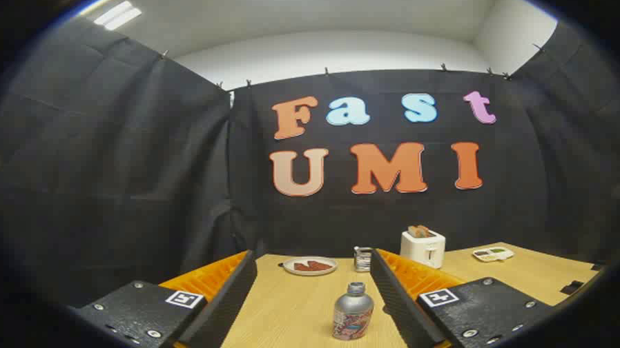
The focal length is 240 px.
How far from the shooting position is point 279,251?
1029mm

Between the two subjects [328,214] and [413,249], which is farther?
[328,214]

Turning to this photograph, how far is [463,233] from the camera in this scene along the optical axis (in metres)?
0.82

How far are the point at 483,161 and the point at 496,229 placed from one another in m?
0.41

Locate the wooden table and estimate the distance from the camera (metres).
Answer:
(288,324), 0.317 metres

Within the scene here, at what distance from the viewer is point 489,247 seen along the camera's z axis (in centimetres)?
71.6

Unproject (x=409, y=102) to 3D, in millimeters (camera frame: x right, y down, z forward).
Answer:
(504, -460, 1051)

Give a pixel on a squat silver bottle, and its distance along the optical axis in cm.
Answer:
(353, 312), 24.9 cm

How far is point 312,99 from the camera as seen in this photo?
1196 mm

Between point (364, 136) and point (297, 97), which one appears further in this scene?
point (297, 97)

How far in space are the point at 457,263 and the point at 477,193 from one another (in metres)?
0.44

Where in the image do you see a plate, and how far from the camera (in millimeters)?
[309,266], 703 millimeters

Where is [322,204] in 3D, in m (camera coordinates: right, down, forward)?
(0.055, 0.163, 1.003)

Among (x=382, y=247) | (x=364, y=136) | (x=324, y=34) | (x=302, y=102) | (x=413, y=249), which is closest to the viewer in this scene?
(x=413, y=249)

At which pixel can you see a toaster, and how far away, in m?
(422,247), 0.564 m

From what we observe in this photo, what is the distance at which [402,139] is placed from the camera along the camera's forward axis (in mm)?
994

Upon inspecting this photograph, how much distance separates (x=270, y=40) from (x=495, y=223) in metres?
2.42

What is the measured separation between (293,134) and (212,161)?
0.43m

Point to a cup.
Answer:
[362,259]

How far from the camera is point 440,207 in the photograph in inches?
34.49

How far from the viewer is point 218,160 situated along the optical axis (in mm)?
1117

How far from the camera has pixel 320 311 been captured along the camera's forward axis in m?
0.38
